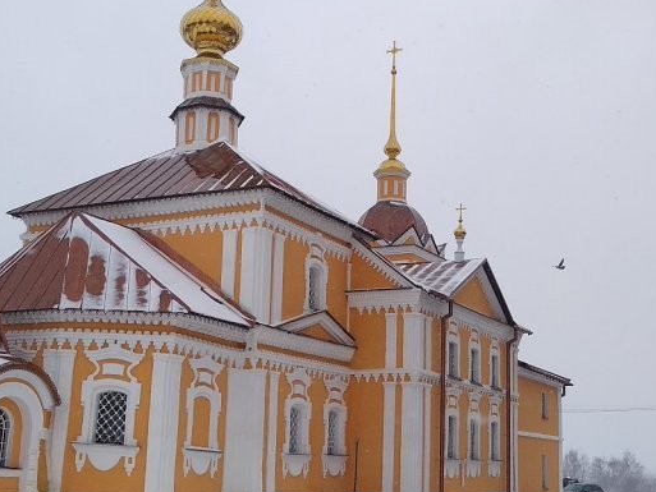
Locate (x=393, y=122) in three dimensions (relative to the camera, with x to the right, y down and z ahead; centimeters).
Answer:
(269, -512, 4080)

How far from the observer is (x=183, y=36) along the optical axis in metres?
30.6

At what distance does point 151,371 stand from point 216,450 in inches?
103

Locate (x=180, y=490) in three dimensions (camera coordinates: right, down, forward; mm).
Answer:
(-3120, 5182, 20992)

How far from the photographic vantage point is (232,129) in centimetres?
2992

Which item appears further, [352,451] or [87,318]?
[352,451]

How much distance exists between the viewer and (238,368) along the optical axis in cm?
2326

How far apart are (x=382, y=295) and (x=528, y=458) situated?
12260 millimetres

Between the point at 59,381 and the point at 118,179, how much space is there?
832 cm

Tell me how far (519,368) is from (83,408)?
19.0 metres

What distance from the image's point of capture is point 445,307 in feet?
92.8

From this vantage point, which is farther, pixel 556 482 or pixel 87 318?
pixel 556 482

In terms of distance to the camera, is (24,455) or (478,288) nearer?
(24,455)

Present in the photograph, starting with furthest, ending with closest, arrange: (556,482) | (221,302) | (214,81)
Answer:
1. (556,482)
2. (214,81)
3. (221,302)

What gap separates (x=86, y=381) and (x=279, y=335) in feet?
16.8

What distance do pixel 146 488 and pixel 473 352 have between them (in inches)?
529

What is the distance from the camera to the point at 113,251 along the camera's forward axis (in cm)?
2275

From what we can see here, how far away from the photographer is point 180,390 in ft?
69.9

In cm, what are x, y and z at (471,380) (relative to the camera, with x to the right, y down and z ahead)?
(442, 415, 3044)

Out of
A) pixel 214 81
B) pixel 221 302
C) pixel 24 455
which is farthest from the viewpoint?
pixel 214 81

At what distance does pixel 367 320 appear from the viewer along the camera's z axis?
90.7ft

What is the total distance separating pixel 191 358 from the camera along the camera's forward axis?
21.7 metres

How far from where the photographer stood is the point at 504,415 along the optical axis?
32.5 metres
